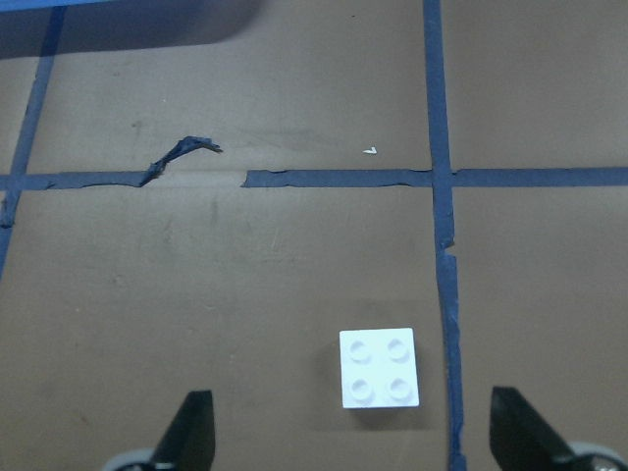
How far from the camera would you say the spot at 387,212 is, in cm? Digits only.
23.5
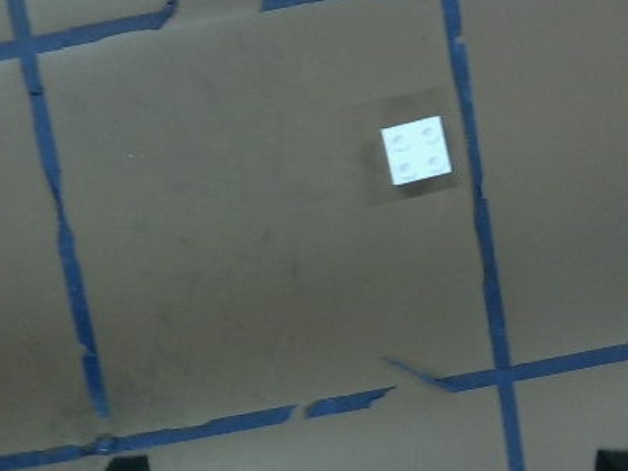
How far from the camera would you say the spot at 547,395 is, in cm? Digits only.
43.3
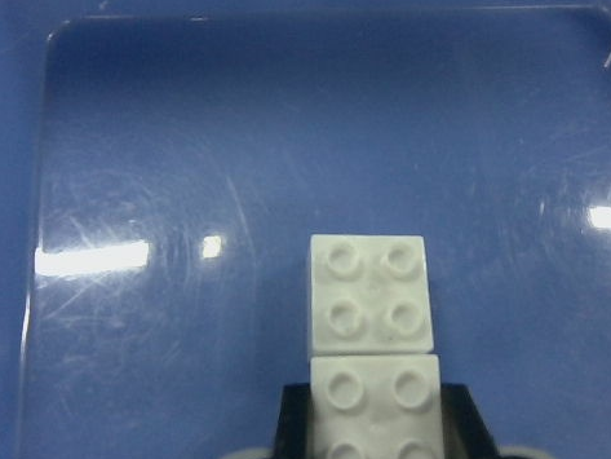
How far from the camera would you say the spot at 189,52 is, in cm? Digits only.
21.0
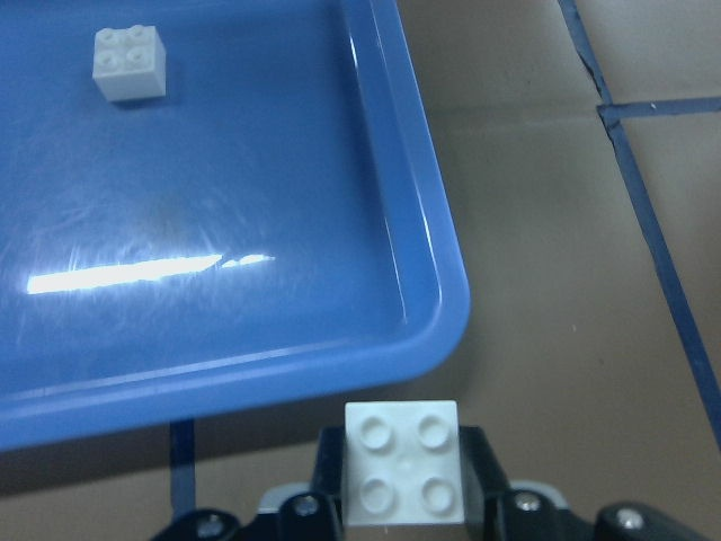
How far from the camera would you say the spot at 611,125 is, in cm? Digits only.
29.4
